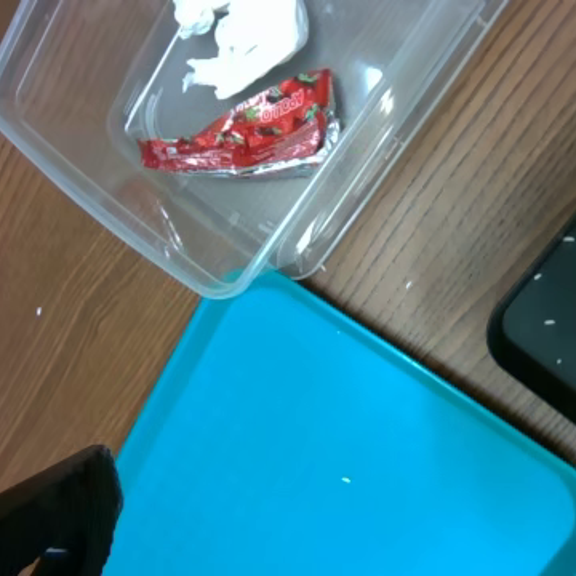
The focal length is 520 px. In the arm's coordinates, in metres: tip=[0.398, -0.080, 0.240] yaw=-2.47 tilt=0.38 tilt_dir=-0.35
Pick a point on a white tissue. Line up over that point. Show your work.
White tissue: pixel (263, 26)
Where the gripper would land: (443, 300)
Error right in the image ~ -0.107 m
Error up in the image ~ 0.166 m
Image right, in the arm's axes = (cos(yaw), sin(yaw)) = (cos(-2.47), sin(-2.47)) = (-0.783, -0.622)
Image up, in the arm's axes = (-sin(yaw), cos(yaw)) = (0.622, -0.783)
Move = error right * image right + error up * image up = -0.107 * (-0.783, -0.622) + 0.166 * (0.622, -0.783) = (0.187, -0.063) m
Goal = tip + move = (0.398, -0.080) + (0.187, -0.063) = (0.585, -0.143) m
Length of the move = sqrt(0.187**2 + (-0.063)**2) = 0.197 m
Lined up to begin with (within 0.02 m)? 0.197 >= 0.02, so no
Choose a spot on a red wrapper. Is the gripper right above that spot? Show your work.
Red wrapper: pixel (274, 138)
Where the gripper would land: (443, 300)
Error right in the image ~ -0.106 m
Error up in the image ~ 0.102 m
Image right, in the arm's axes = (cos(yaw), sin(yaw)) = (cos(-2.47), sin(-2.47)) = (-0.783, -0.622)
Image up, in the arm's axes = (-sin(yaw), cos(yaw)) = (0.622, -0.783)
Move = error right * image right + error up * image up = -0.106 * (-0.783, -0.622) + 0.102 * (0.622, -0.783) = (0.146, -0.014) m
Goal = tip + move = (0.398, -0.080) + (0.146, -0.014) = (0.544, -0.094) m
Length of the move = sqrt(0.146**2 + (-0.014)**2) = 0.147 m
Lined up (within 0.02 m)? 0.147 >= 0.02, so no
